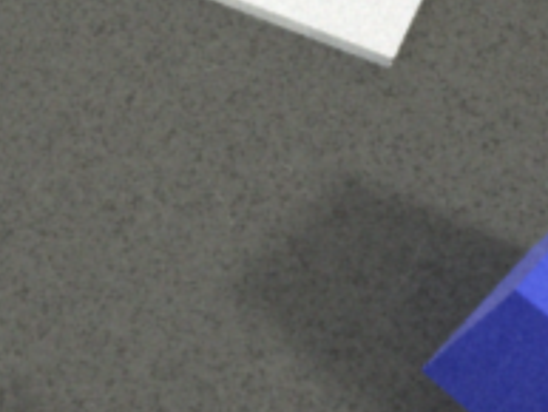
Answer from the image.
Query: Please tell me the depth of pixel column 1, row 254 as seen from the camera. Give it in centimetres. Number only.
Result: 23.6
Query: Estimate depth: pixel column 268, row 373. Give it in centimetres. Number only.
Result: 23.2
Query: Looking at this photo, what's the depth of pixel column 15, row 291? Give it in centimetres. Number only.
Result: 23.2
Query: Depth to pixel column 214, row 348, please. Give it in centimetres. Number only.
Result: 23.3
